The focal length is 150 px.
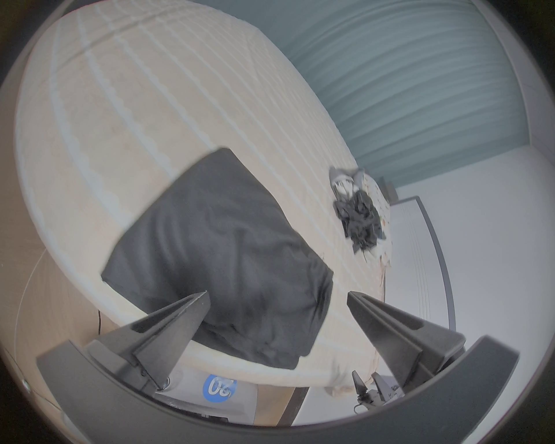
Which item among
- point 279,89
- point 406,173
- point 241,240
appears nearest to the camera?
point 241,240

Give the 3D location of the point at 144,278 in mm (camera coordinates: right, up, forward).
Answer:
(-118, -51, 102)

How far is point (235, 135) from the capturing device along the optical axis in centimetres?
23.6

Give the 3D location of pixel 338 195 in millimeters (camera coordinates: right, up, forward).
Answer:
(221, 96, 508)

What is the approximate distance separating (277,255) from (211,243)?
0.103m

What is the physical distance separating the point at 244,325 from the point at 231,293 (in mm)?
43

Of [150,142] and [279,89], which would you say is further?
[279,89]

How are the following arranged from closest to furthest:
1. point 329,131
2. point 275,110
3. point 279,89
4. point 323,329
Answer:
1. point 323,329
2. point 275,110
3. point 279,89
4. point 329,131

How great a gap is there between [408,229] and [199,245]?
142.0 centimetres

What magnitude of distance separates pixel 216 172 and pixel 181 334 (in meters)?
0.175

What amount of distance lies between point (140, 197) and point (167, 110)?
13.8 centimetres

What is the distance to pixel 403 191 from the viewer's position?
1.311m

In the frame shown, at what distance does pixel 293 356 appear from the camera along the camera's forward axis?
189 mm

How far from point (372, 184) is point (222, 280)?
52.13 inches

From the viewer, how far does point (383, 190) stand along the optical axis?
1.411m

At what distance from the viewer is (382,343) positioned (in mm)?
50

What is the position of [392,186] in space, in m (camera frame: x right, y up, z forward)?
(1.324, 0.406, 1.412)

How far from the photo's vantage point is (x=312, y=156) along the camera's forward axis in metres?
0.452

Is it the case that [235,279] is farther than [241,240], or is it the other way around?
[241,240]

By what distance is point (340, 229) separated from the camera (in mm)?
475

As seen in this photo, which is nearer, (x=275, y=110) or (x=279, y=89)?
(x=275, y=110)

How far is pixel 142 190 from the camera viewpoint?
0.123 meters

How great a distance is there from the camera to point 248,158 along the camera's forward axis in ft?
0.806
